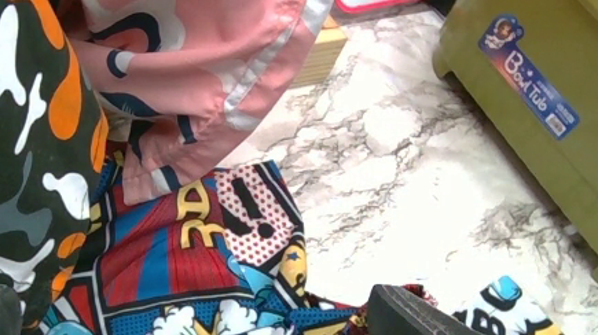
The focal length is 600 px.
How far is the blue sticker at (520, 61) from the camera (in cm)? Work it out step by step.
Physical size ≈ 11.9 cm
Edges: (491, 25), (574, 129)
Size in pixels = √((574 − 491)² + (129 − 25)²) = 133 px
Depth = focal length × physical size ÷ size in pixels = 600 × 11.9 ÷ 133 = 53.7 cm
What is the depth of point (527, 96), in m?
0.519
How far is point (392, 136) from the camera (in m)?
0.545
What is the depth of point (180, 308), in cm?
38.8
